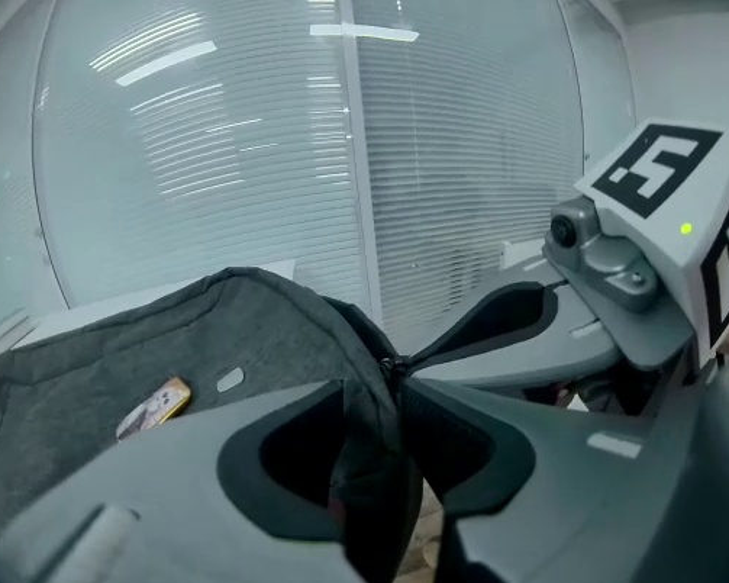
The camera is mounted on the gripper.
Is the distance from the camera to point column 342, row 174 greater than the distance to point column 261, row 328? Yes or no? -> Yes
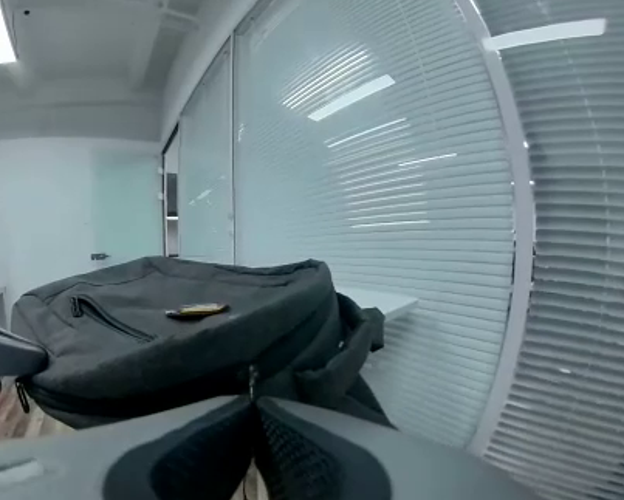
Is the distance from the camera to point column 380, row 245 greater than the distance to point column 161, row 93? Yes or no? -> No
